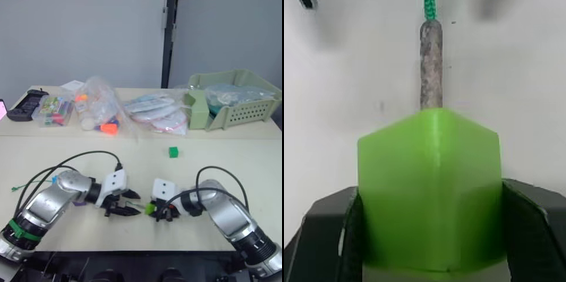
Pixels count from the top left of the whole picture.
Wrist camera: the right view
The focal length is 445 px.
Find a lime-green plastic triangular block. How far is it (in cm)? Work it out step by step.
Position in the image: (429, 194)
Edges: (429, 109), (431, 278)
Apparent size = sqrt((431 - 429)^2 + (278 - 109)^2) = 169 px
Real size: about 3.0 cm
Depth = focal length * real size / apparent size = 445 * 3.0 / 169 = 7.9 cm
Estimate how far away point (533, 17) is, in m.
0.113
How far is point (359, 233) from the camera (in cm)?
8.6
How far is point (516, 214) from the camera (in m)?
0.083
